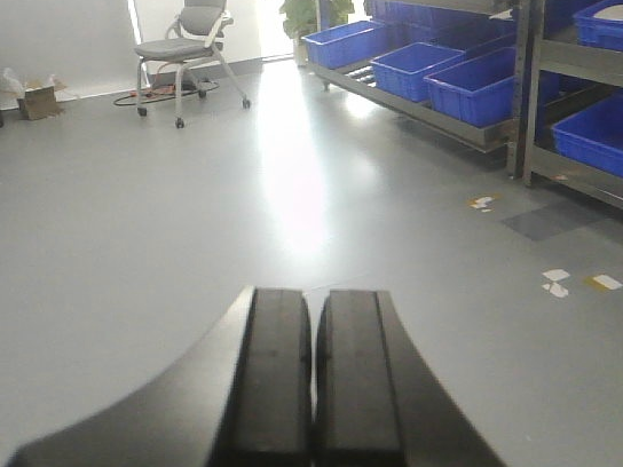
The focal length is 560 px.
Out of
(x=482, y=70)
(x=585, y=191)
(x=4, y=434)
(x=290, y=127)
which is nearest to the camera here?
(x=4, y=434)

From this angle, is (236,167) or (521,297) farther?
(236,167)

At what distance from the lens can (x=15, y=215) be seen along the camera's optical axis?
95.86 inches

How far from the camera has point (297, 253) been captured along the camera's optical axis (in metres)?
1.954

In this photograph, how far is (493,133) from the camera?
7.424 feet

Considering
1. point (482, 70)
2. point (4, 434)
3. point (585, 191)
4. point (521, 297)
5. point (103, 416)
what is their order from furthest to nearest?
point (482, 70), point (585, 191), point (521, 297), point (4, 434), point (103, 416)

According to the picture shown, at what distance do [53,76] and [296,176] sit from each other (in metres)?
2.292

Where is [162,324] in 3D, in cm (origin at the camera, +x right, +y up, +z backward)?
(-43.8, -26.6, -167.2)

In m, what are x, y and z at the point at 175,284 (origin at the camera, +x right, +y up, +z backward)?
(-0.442, -0.165, -1.848)

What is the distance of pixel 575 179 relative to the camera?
2.008 meters

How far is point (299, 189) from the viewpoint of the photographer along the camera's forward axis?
241.5cm

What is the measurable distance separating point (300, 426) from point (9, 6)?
4586mm

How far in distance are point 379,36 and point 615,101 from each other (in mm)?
1703

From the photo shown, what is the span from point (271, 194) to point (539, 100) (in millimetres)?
1110

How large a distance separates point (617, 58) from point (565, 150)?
1.248ft

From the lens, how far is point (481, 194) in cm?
223.1

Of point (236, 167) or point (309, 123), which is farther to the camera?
point (309, 123)

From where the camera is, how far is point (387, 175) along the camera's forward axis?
245.6 centimetres

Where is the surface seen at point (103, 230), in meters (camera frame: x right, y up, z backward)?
(-0.823, 0.012, -2.230)

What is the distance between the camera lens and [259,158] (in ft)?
9.099

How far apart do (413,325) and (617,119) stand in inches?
48.35

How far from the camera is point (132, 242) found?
6.993ft
